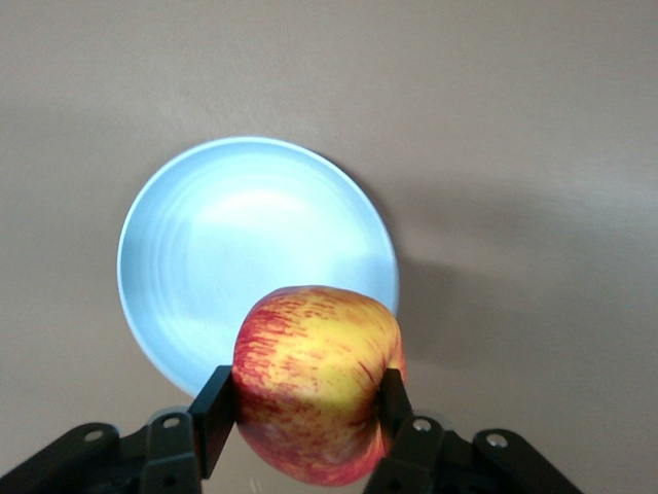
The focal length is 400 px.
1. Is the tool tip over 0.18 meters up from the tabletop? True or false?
False.
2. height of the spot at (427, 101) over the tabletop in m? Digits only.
0.000
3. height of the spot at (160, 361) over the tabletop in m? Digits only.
0.022
